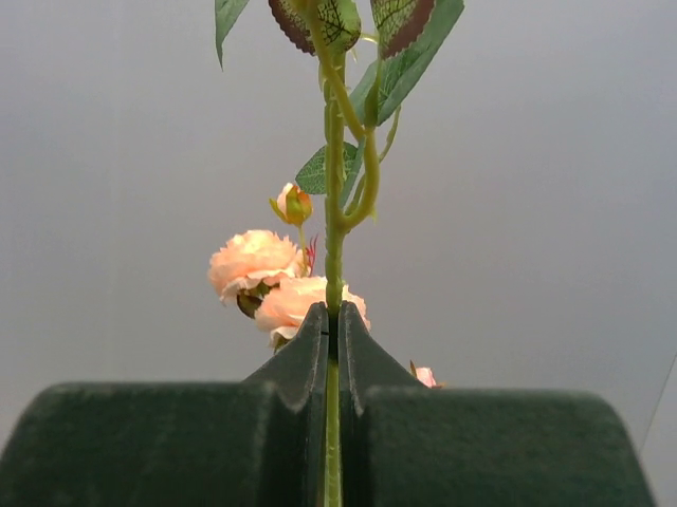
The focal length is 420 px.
closer one (the spot at pixel column 583, row 61, the spot at pixel column 58, row 233): the spot at pixel column 583, row 61
the spot at pixel column 181, row 179 vs the spot at pixel column 270, row 326 nearer: the spot at pixel column 270, row 326
depth reading for the spot at pixel column 425, row 150: 54.9 cm
